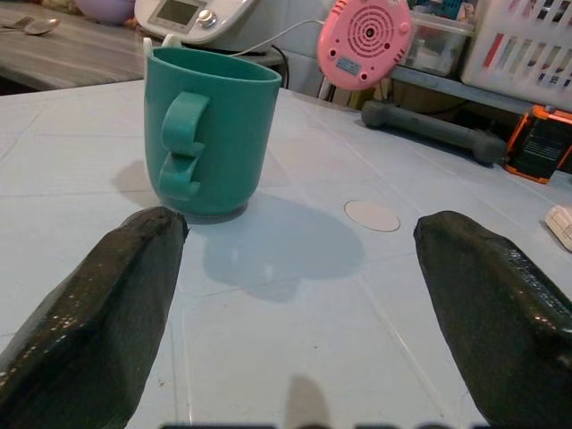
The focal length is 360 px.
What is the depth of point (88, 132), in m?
0.327
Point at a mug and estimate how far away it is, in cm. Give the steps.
Position in the image: (211, 130)
Edges: (144, 121), (265, 147)
Size in the image = sqrt((265 - 144)**2 + (147 - 121)**2) = 124 px
True size ~ 7.3 cm
Distance from the camera = focal length * true size / size in the image = 360 * 7.3 / 124 = 21.2 cm
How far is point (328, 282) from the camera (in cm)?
21.6
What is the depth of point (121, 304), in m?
0.062
